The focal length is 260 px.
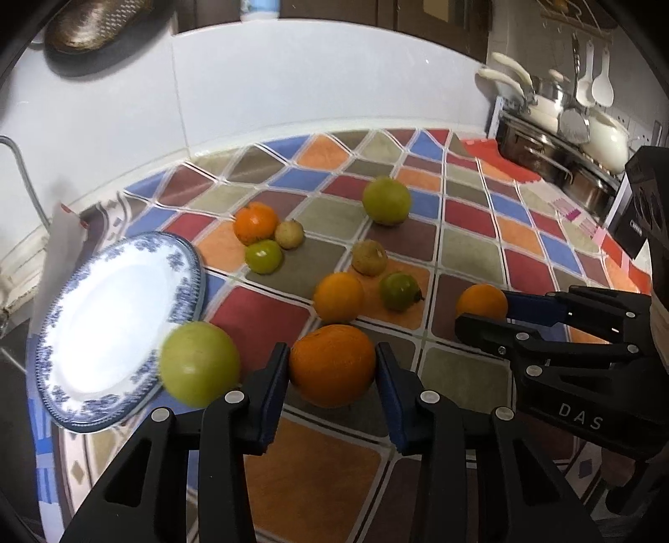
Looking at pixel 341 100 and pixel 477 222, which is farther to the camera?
pixel 341 100

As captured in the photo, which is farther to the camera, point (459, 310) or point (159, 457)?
point (459, 310)

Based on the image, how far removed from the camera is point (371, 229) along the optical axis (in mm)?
254

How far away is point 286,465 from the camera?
11.3 centimetres

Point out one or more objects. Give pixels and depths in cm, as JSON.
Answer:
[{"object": "checked cloth", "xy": [473, 234], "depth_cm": 25.8}, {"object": "big green fruit", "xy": [387, 201], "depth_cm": 23.0}, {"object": "orange", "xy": [482, 302], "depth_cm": 13.9}, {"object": "white tiled wall", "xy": [293, 84], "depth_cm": 30.6}, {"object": "blurred green apple", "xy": [200, 364], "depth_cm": 11.0}, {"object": "blue-and-white plate", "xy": [113, 326], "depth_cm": 16.3}]

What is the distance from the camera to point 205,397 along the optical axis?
111 mm

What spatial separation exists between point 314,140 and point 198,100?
19.3 cm

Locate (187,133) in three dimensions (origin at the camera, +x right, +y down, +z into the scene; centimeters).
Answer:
(-21.1, -22.1, 28.6)

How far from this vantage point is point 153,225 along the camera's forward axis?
0.267 metres

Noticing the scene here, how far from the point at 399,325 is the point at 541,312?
10.3cm

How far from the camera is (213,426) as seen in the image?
0.059 meters

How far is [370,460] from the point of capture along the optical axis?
0.115 meters

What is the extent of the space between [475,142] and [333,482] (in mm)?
725

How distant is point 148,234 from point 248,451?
0.886 ft

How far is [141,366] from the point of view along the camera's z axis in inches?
5.42

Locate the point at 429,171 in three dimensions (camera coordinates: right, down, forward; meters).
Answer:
(0.162, -0.186, 0.374)

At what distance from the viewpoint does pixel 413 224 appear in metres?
0.264
